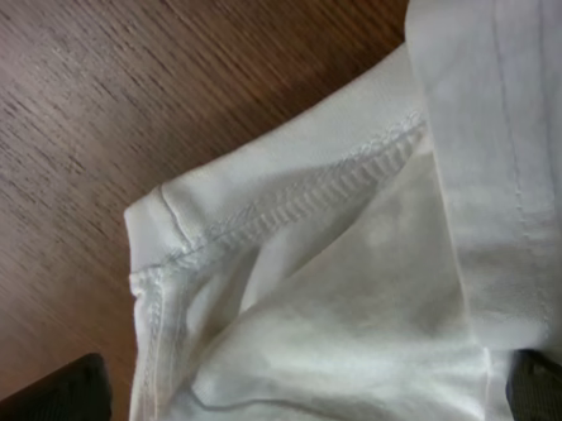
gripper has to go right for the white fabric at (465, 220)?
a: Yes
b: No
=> a: Yes
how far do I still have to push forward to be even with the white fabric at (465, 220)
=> 8 millimeters
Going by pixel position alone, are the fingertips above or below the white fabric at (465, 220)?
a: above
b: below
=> b: below
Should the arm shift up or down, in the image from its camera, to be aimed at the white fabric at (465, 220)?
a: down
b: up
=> b: up
